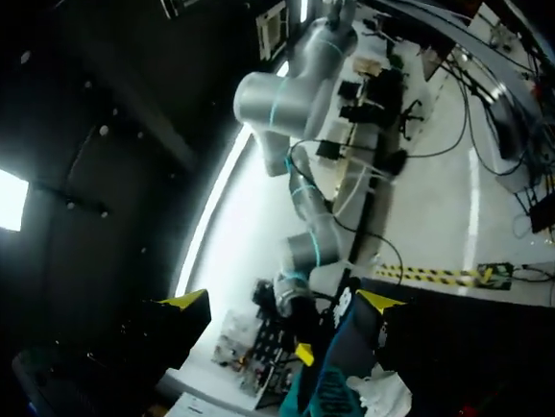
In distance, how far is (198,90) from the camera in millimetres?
2810

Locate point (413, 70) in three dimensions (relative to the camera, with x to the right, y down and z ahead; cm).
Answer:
(237.1, -248.5, 235.5)

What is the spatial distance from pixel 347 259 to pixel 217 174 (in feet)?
8.04

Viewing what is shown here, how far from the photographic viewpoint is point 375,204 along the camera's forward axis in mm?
2992

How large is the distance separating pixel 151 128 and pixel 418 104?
347.0cm

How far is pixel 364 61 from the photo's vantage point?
2.62 metres

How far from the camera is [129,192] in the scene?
2240 millimetres

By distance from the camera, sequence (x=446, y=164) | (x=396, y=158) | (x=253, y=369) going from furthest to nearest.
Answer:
(x=253, y=369), (x=396, y=158), (x=446, y=164)

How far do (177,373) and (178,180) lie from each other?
11.398ft

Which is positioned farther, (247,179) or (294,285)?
(247,179)

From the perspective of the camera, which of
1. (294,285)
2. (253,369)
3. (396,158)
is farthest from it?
(253,369)

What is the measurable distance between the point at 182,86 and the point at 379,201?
11.554 ft

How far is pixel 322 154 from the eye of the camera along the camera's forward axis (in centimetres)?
305.6

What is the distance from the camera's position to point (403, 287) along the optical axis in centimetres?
47.9

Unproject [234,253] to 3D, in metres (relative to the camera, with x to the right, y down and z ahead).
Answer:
(-0.697, 0.722, 3.193)

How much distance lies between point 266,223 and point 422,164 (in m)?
2.42

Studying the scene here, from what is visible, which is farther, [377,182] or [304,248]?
[377,182]

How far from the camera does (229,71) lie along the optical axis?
3369 millimetres

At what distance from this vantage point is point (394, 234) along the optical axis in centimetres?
208.4

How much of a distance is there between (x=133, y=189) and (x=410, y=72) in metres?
4.96

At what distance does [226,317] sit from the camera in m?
2.96

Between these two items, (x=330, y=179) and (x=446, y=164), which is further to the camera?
(x=330, y=179)

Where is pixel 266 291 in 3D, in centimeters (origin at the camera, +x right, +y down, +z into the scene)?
(-15.7, 114.2, 262.9)
